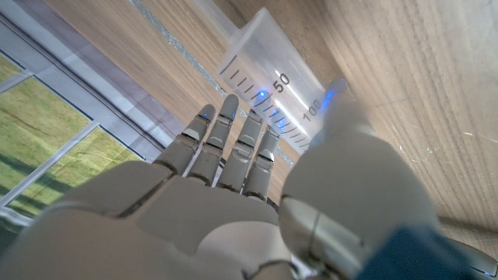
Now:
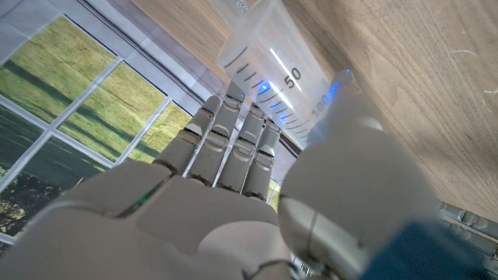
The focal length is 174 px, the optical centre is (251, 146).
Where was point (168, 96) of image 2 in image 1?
[94, 120]
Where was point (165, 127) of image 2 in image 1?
[85, 156]
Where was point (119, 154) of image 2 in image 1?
[6, 191]
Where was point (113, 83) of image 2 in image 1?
[12, 100]
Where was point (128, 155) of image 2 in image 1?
[21, 191]
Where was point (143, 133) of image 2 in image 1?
[52, 163]
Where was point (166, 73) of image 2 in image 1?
[94, 95]
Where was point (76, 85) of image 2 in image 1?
out of view
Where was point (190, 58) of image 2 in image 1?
[128, 82]
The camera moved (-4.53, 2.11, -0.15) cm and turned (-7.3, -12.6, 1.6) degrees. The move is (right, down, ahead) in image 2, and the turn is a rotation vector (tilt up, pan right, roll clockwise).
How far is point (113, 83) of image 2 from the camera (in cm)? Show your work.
In image 1: (12, 100)
Lens distortion: small, but non-square pixels can throw off triangulation
Depth by eye ≈ 39.8 cm
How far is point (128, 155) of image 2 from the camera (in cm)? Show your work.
In image 1: (21, 191)
Lens distortion: small
Without the rotation = (21, 191) rotated by (7.3, 12.6, -1.6) degrees = (108, 166)
Parallax in x = 108 - 128 = -20 px
Pixels from centre = 108 - 251 = -143 px
Depth = (focal length * move right - pixels from centre * move ahead) / parallax = (174 * (-4.53) - (-143) * (-0.15)) / (-20) = (-788.22 - 21.45) / (-20) = -809.67 / (-20) = 40.5 cm
